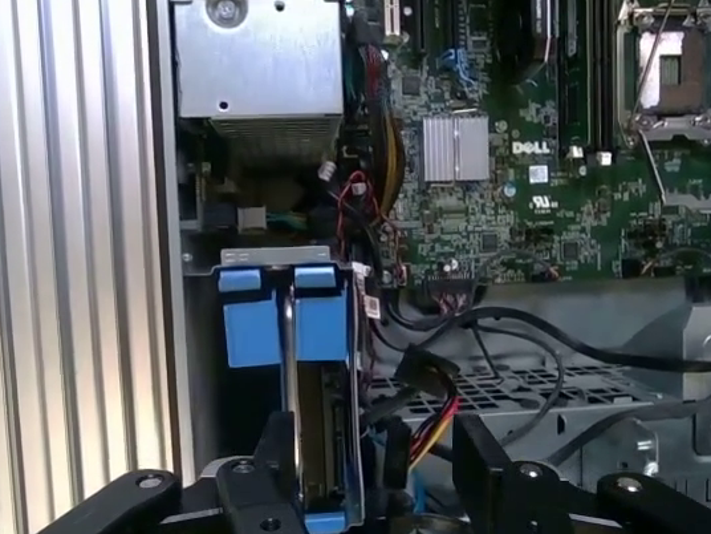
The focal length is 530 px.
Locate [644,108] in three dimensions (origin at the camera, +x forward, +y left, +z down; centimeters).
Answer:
(36.6, -19.8, -10.9)

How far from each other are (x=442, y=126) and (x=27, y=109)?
278 mm

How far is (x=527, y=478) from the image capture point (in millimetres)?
105

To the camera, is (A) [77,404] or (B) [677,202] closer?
(B) [677,202]

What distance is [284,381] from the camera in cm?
22.5

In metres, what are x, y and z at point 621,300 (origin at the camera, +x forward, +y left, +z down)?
(0.386, -0.193, 0.025)

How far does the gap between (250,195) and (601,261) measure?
0.808 ft

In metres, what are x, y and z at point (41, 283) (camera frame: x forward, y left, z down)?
(0.353, 0.217, 0.011)

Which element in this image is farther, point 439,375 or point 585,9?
point 585,9

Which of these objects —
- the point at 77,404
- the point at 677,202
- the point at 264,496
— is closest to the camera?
the point at 264,496

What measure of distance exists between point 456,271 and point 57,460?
1.024ft

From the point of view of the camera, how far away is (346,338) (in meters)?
0.219

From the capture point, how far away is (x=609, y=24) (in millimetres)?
356

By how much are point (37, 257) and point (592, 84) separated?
39.3 cm

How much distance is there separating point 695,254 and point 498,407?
0.658ft

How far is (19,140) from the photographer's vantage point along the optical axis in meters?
0.344

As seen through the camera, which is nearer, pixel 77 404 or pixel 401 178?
pixel 401 178

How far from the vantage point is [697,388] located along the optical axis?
293 millimetres

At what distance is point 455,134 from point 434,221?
0.058m

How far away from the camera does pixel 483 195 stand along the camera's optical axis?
1.174ft

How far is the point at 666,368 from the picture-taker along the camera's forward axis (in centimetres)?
30.0

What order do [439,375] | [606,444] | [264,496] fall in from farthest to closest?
1. [606,444]
2. [439,375]
3. [264,496]

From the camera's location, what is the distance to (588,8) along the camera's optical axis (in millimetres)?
344
